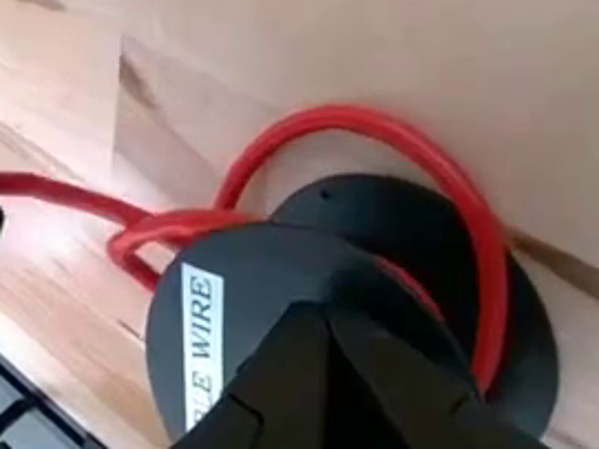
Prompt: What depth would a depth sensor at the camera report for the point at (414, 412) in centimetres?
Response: approximately 7.2 cm

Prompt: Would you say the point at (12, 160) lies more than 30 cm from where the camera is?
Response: no

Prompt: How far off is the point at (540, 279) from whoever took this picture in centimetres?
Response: approximately 12.6 cm

